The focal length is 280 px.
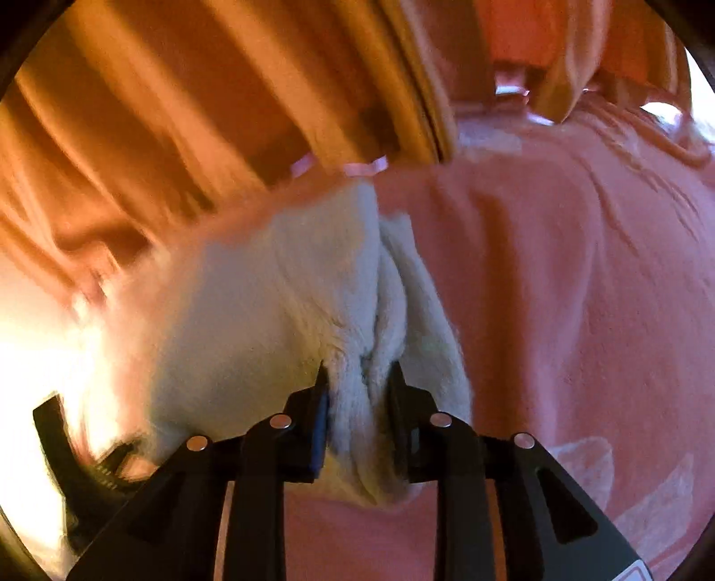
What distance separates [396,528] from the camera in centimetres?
13.0

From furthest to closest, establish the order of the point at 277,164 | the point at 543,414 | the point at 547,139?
the point at 277,164 > the point at 547,139 > the point at 543,414

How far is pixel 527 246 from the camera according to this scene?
19.5 cm

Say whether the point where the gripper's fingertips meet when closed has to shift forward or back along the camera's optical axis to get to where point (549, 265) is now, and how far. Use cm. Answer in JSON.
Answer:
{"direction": "forward", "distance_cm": 5.4}

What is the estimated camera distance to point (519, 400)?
146 mm

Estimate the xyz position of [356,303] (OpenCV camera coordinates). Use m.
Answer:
(0.002, 0.002, 0.119)

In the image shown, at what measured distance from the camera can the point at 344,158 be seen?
0.34m

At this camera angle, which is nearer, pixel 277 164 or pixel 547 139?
pixel 547 139

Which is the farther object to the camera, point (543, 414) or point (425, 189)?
point (425, 189)

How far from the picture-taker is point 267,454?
65mm

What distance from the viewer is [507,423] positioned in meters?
0.14

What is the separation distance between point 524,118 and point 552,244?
0.902ft

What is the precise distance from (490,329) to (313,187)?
294 mm

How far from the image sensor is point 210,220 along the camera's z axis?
0.43 m

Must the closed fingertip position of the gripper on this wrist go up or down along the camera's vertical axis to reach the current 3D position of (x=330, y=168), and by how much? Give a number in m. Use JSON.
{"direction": "up", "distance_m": 0.220}

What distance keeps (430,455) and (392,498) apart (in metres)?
0.04

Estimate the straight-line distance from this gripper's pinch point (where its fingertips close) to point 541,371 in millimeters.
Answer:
128

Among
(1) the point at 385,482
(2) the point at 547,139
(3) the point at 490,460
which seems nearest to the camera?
(3) the point at 490,460

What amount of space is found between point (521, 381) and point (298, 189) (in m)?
0.36

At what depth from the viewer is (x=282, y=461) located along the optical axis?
0.07m

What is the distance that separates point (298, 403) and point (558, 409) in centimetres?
16.5

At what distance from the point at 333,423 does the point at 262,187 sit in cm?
41.0

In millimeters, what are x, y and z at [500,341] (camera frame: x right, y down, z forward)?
(104, 30, 172)

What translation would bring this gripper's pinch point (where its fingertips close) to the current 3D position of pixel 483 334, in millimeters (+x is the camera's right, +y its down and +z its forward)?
(93, -10, 52)

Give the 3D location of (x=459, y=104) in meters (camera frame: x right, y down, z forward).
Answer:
(0.176, -0.319, 0.346)

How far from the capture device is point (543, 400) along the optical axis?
0.14 m
